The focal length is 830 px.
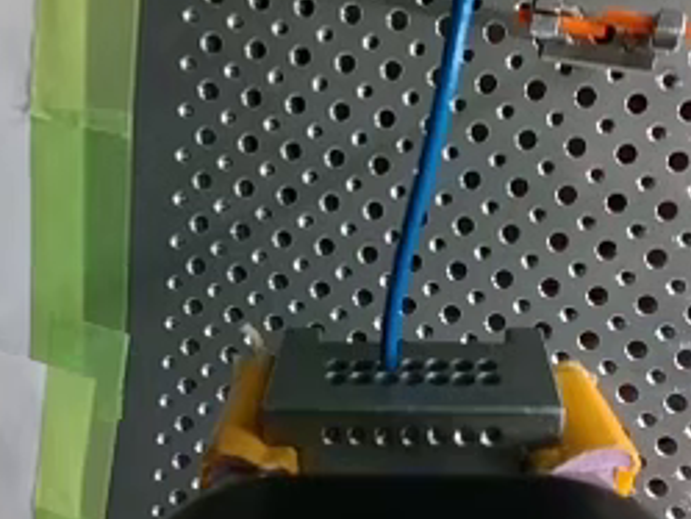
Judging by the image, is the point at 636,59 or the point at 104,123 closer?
the point at 636,59

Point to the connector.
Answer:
(414, 392)

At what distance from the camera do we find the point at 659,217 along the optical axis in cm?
33.2

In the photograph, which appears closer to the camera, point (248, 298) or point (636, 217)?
point (636, 217)

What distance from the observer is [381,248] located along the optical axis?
0.366 meters

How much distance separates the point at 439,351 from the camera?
125 mm

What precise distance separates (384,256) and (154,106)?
0.401 feet

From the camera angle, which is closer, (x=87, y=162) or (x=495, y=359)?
(x=495, y=359)

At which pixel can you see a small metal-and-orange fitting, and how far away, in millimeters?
(600, 29), 175 millimeters

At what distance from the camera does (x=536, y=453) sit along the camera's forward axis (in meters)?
0.113

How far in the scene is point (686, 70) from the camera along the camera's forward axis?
31.7 centimetres

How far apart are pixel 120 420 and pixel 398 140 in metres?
0.198

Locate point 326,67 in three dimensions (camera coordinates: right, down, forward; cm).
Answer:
(-0.8, -8.1, 35.5)

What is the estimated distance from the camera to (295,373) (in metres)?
0.122

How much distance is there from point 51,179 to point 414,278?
0.580ft

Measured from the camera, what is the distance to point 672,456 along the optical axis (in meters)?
0.352

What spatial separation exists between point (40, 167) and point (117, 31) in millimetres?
75

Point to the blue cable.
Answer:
[434, 148]

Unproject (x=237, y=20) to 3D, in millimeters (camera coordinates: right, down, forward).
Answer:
(-46, -102, 363)

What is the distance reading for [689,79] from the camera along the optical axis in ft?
1.043
